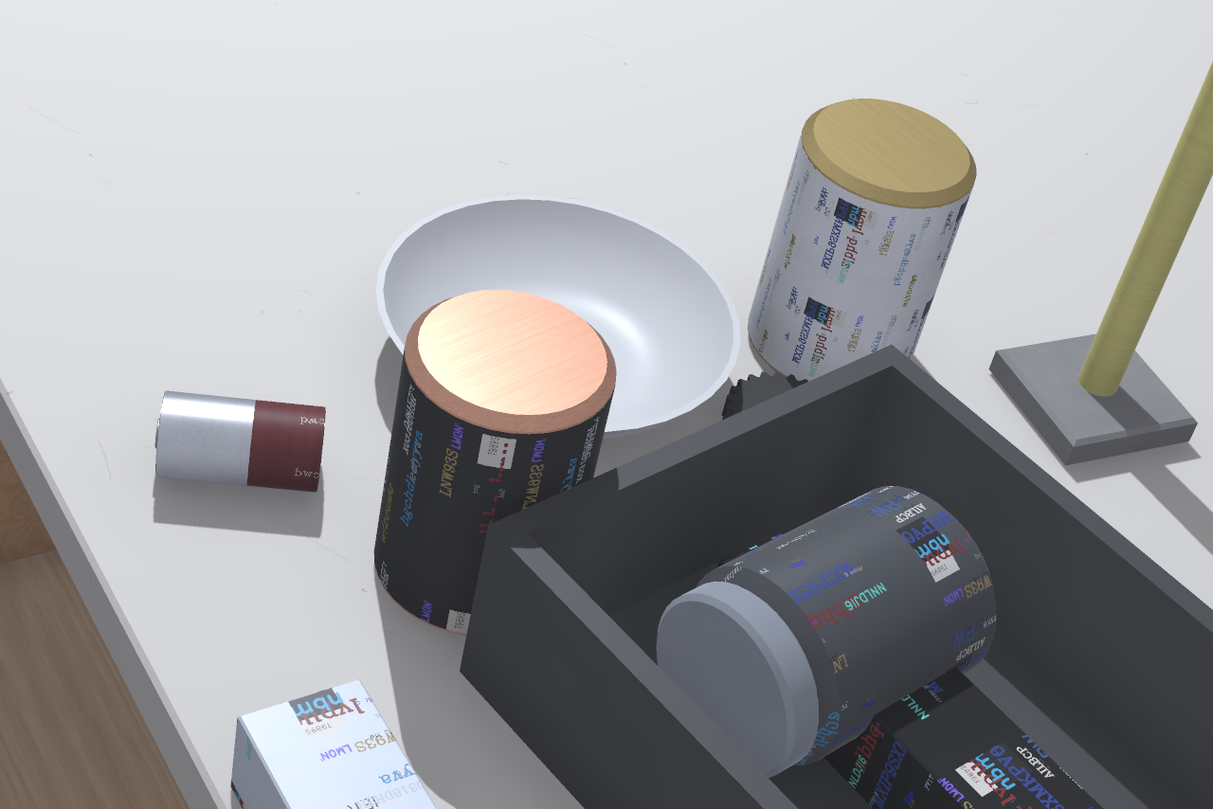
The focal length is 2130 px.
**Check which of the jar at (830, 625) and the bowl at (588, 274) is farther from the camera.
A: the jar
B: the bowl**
B

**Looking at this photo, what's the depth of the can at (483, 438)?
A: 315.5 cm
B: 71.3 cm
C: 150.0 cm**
B

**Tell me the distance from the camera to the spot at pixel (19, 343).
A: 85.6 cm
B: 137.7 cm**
A

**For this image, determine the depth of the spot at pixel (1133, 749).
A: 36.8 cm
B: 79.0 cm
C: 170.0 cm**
B

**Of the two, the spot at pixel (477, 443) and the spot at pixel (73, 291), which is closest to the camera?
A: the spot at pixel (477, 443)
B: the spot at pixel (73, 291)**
A

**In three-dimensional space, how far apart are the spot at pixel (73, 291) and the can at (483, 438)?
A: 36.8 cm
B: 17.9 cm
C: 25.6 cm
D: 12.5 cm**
C

